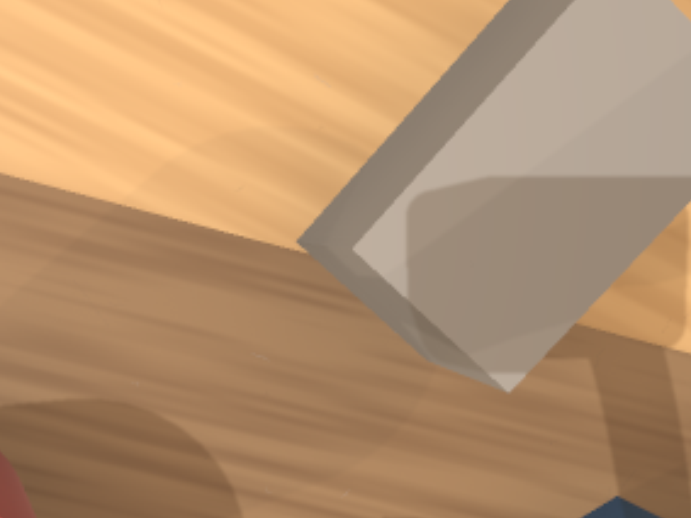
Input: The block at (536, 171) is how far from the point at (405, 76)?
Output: 2 in
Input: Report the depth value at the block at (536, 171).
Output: 7 in
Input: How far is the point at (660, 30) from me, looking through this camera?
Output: 7 in
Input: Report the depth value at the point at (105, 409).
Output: 8 in
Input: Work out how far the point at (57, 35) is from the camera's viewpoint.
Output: 7 in
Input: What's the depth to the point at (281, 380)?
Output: 8 in
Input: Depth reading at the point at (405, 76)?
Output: 8 in
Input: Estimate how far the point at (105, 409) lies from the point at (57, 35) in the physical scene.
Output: 3 in
